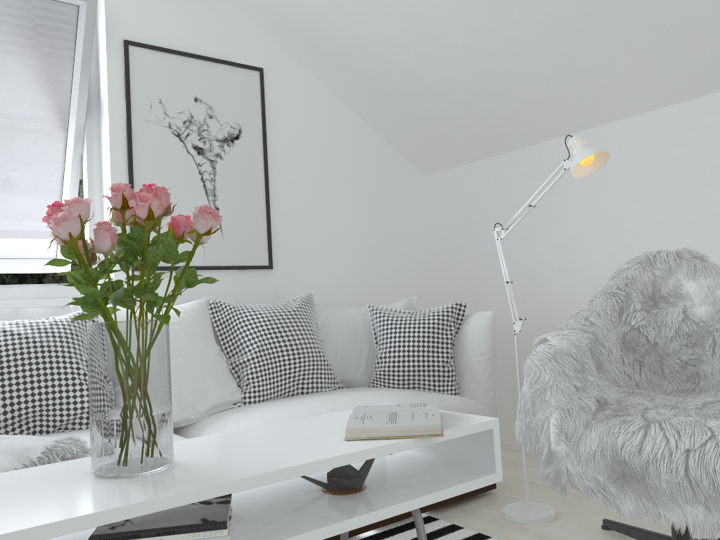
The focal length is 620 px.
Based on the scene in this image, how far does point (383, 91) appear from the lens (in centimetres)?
340

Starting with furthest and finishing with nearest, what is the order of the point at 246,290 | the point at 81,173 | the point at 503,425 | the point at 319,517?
the point at 81,173, the point at 503,425, the point at 246,290, the point at 319,517

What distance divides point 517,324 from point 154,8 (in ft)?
7.36

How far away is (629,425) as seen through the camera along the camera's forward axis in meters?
1.66

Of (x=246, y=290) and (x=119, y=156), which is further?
(x=246, y=290)

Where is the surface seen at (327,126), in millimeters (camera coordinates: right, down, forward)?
(-186, -815, 3551)

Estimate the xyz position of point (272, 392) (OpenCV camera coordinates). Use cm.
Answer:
(-35, 50, 252)

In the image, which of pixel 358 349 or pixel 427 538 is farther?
pixel 358 349

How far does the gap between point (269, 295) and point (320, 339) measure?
22.8 inches

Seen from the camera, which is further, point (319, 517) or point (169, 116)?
point (169, 116)

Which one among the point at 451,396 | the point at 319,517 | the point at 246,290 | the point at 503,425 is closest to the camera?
the point at 319,517

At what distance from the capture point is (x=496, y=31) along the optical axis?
9.00 feet

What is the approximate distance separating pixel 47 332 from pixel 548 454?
5.59 feet

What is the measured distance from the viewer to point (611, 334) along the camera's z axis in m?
2.16

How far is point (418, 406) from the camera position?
1.64m

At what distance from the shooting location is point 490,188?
3.56 m

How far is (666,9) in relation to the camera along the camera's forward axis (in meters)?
2.35

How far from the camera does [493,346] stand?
270cm

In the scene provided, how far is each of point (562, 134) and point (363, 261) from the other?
128 cm

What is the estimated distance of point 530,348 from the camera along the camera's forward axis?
11.0ft

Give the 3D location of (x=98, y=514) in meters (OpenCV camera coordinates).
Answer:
(-0.43, 0.40, 1.02)

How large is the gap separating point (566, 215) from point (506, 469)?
1292 mm

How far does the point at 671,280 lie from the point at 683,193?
0.69 meters
